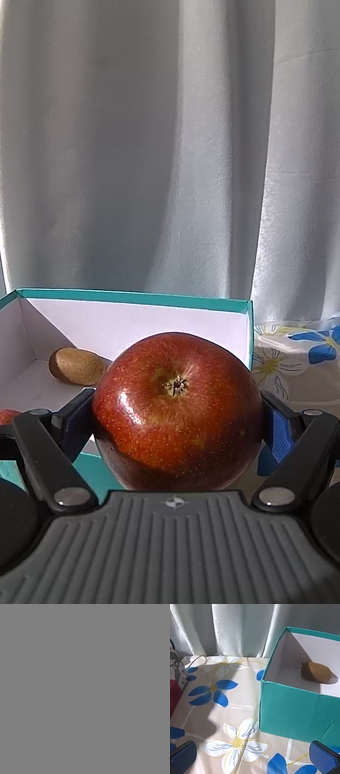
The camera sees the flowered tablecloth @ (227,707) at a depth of 35.5 centimeters.
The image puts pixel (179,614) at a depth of 39.2 centimeters.
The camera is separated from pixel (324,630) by 45.4 centimeters.
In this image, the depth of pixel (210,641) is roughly 48.5 centimeters.
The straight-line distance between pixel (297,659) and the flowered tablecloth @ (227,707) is 20.3 centimeters.
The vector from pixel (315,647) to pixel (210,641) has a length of 27.2 centimeters.
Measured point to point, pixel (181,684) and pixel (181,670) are 3.2 centimeters apart.
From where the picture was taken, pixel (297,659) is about 43.2 centimeters away.
